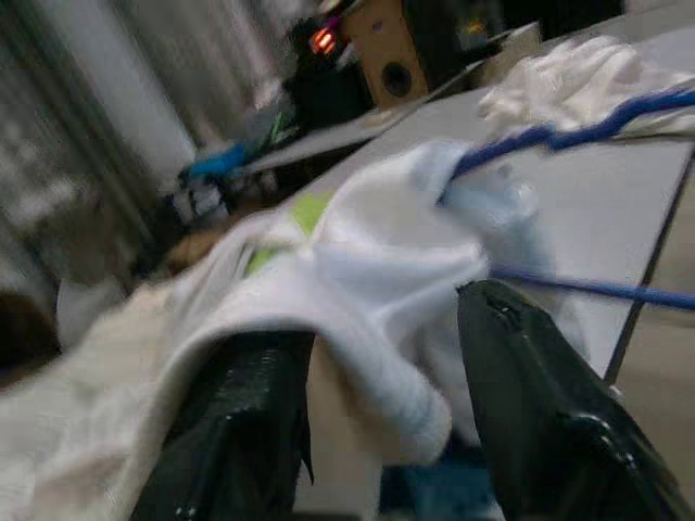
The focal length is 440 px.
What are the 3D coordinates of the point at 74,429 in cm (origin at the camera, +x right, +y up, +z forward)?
(-21.0, -12.9, 33.1)

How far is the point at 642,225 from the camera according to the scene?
0.385m

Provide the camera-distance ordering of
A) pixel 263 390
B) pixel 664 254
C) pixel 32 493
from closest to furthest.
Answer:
pixel 263 390
pixel 32 493
pixel 664 254

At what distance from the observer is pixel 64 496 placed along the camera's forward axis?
10.41 inches

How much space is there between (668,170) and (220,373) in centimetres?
52.2

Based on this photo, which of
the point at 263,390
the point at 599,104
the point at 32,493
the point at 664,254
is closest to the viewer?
the point at 263,390

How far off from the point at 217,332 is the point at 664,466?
6.7 cm

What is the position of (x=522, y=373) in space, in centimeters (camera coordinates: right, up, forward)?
(2.6, -1.7, 6.7)

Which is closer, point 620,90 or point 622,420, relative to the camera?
point 622,420

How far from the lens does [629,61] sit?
23.66 inches

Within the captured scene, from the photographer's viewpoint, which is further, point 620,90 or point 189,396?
point 620,90

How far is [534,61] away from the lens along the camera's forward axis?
2.276 feet

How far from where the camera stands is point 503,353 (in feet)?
0.242

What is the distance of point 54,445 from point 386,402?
35.6cm

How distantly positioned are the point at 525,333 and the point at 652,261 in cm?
34.9

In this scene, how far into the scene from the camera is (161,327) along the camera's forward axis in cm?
46.8

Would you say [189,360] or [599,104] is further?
[599,104]

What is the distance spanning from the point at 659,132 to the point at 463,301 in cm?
55.4

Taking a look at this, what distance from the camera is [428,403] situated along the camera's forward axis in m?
0.095

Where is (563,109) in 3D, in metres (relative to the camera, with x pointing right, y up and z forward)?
(0.310, 0.221, 0.636)

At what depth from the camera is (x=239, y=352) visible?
0.215 feet

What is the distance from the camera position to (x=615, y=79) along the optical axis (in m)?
0.598
